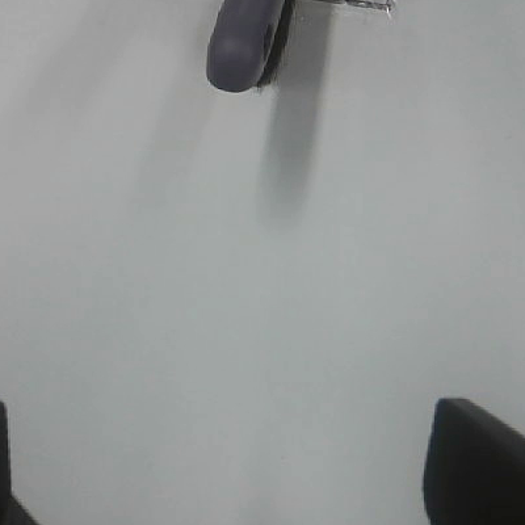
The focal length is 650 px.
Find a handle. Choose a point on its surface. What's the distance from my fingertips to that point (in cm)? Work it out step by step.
Where the fingertips would meet: at (219, 445), depth ≈ 12.0 cm
Handle: at (248, 16), depth ≈ 31.3 cm
Forward = object depth − fingertip depth = 31.3 − 12.0 = 19.3 cm
Right of the fingertips ≈ 1.4 cm
Down from the fingertips ≈ -15.4 cm
Distance = √(forward² + right² + down²) = √(19.3² + 1.4² + (-15.4)²) = 24.7 cm
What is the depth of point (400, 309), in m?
0.379
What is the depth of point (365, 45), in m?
0.503
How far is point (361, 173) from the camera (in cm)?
43.3
